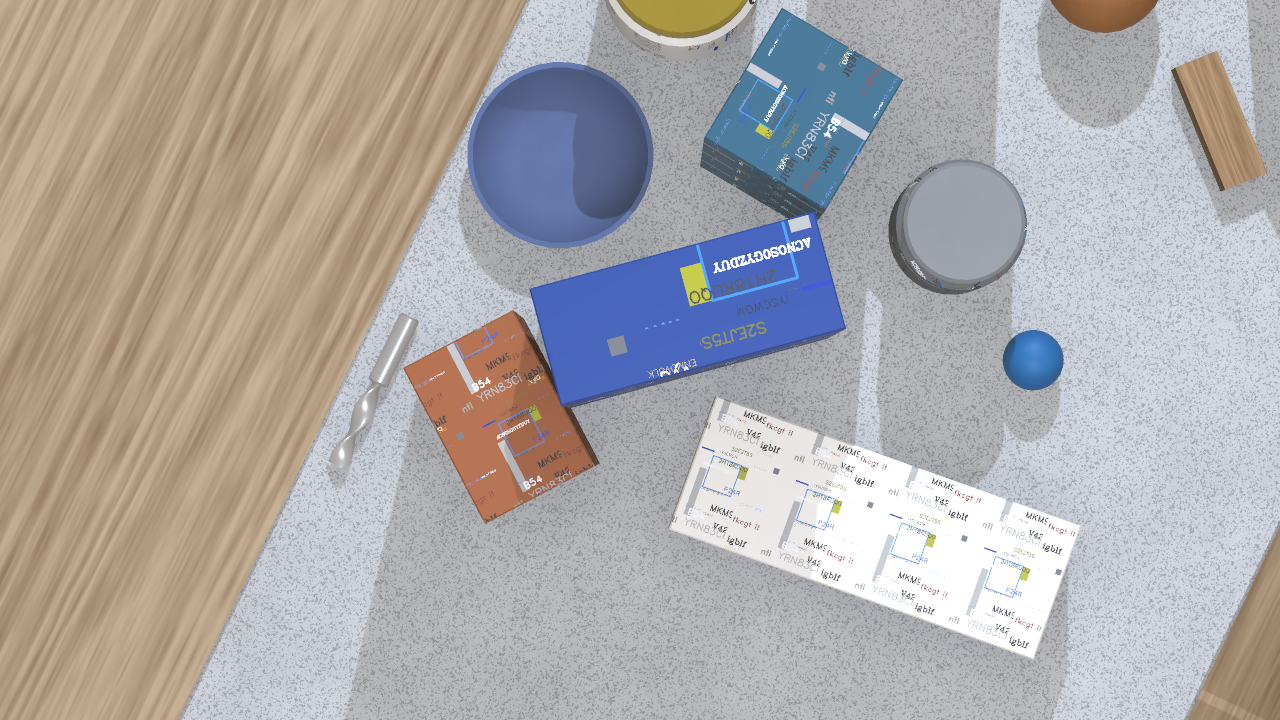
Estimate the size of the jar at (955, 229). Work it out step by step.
Actual span: about 7.8 cm
Edges: (903, 271), (1012, 184)
Span in pixels = sqrt((1012 - 903)^2 + (271 - 184)^2) = 139 px
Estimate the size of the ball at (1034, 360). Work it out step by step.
Actual span: about 3.3 cm
Edges: (1003, 360), (1063, 360)
Span in pixels = 1063 - 1003 = 60 px
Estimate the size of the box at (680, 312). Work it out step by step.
Actual span: about 14.7 cm
Edges: (546, 349), (830, 272)
Span in pixels = sqrt((830 - 546)^2 + (349 - 272)^2) = 294 px
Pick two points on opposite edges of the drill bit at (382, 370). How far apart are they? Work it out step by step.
Actual span: about 9.2 cm
Edges: (336, 465), (409, 317)
Span in pixels = sqrt((409 - 336)^2 + (465 - 317)^2) = 165 px
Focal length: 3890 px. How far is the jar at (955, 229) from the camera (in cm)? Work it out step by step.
Distance from the camera = focal length * actual span / span in pixels = 3890 * 7.8 / 139 = 218.3 cm
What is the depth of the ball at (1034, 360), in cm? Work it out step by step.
Distance from the camera = focal length * actual span / span in pixels = 3890 * 3.3 / 60 = 213.9 cm
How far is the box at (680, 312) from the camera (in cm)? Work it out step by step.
Distance from the camera = focal length * actual span / span in pixels = 3890 * 14.7 / 294 = 194.5 cm
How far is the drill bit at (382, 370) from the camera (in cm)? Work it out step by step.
Distance from the camera = focal length * actual span / span in pixels = 3890 * 9.2 / 165 = 216.9 cm
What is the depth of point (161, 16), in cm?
289.5
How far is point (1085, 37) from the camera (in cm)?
216.8
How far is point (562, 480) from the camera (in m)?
2.00
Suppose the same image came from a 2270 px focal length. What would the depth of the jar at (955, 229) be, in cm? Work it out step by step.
Distance from the camera = focal length * actual span / span in pixels = 2270 * 7.8 / 139 = 127.4 cm
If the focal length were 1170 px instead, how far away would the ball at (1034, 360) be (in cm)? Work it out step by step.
Distance from the camera = focal length * actual span / span in pixels = 1170 * 3.3 / 60 = 64.3 cm
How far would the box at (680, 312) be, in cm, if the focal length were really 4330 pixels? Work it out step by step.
Distance from the camera = focal length * actual span / span in pixels = 4330 * 14.7 / 294 = 216.5 cm
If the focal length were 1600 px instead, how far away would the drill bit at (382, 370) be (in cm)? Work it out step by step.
Distance from the camera = focal length * actual span / span in pixels = 1600 * 9.2 / 165 = 89.2 cm
